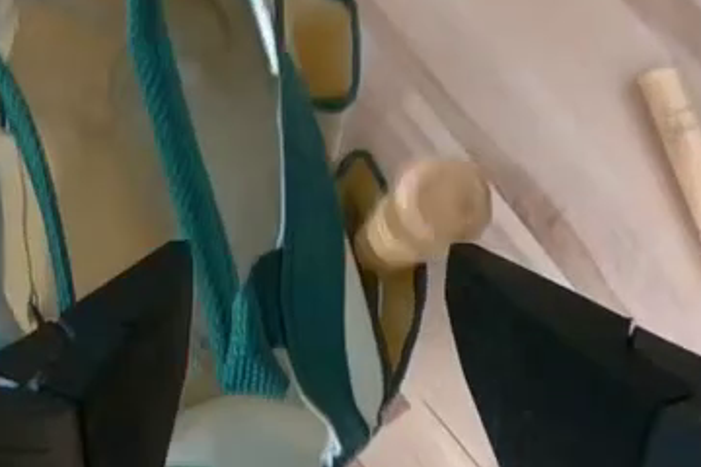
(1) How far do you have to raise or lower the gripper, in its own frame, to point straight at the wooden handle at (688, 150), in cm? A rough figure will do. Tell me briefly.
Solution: Go 2 cm down.
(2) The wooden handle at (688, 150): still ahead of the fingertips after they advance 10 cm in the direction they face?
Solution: yep
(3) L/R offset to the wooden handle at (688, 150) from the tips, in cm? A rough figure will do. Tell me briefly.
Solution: It comes to 16 cm to the right.
